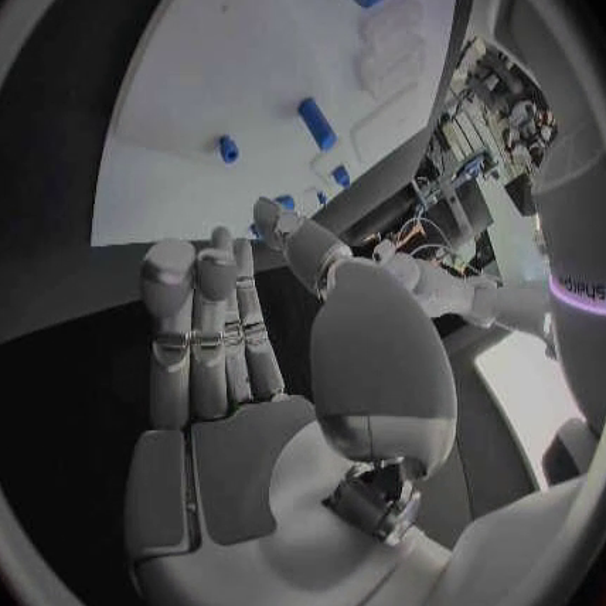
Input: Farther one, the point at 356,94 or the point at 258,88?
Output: the point at 356,94
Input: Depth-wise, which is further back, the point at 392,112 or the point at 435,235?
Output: the point at 435,235
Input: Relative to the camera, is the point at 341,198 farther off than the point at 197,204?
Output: yes
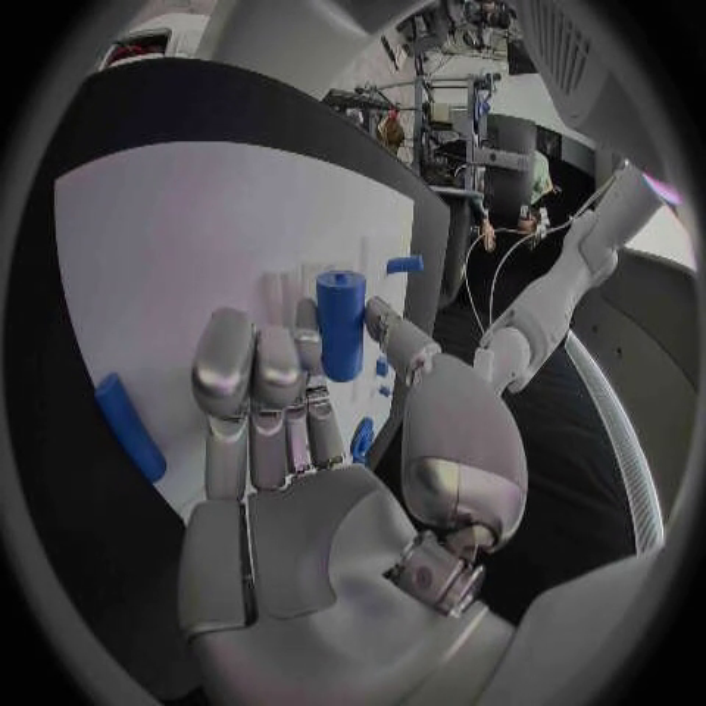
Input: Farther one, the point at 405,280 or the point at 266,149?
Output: the point at 405,280
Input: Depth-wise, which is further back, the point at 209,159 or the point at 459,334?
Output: the point at 459,334
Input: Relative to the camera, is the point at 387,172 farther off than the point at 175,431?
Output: yes
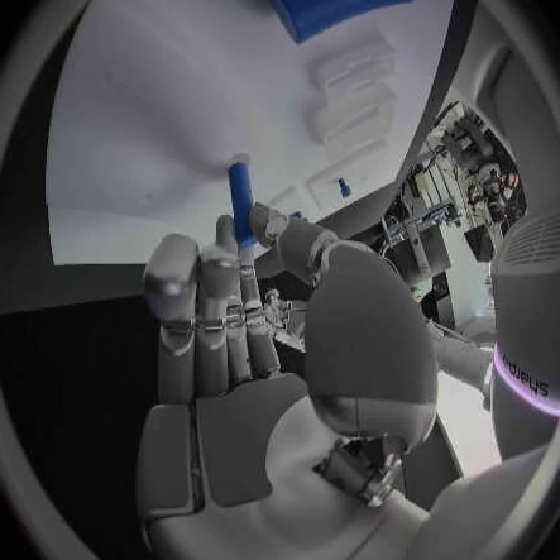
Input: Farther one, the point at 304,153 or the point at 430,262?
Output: the point at 430,262
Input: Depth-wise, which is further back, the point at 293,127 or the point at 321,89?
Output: the point at 293,127
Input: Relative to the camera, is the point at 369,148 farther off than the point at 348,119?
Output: yes
